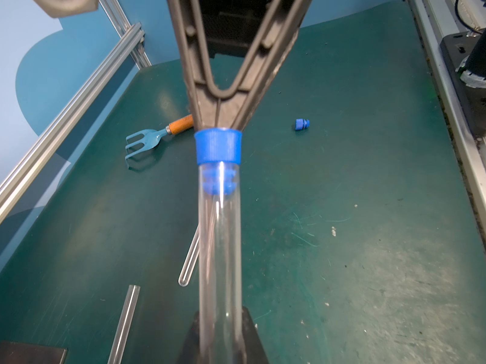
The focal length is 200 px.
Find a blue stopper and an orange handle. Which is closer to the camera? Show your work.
Blue stopper: pixel (211, 143), depth ≈ 6.9 cm
Orange handle: pixel (183, 124), depth ≈ 41.2 cm
Compare the depths: 6.9 < 41.2
Answer: blue stopper
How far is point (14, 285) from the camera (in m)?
0.358
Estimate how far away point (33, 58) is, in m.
0.431
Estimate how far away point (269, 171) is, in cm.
31.0
